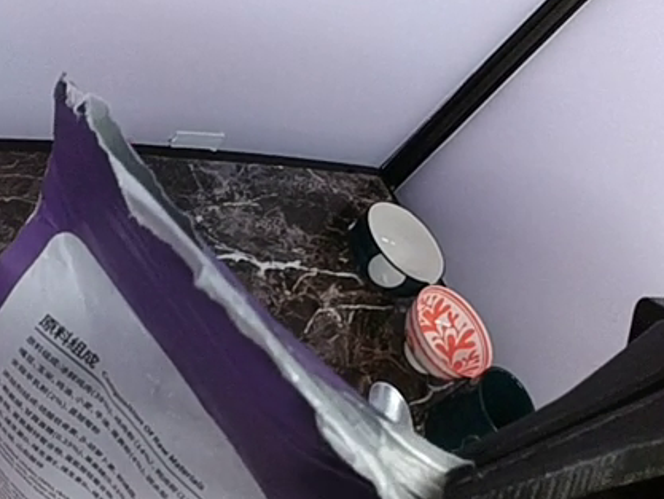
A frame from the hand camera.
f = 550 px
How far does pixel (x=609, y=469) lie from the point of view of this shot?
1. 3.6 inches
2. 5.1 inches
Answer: 1.
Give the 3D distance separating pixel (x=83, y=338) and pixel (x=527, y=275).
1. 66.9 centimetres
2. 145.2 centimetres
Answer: 1.
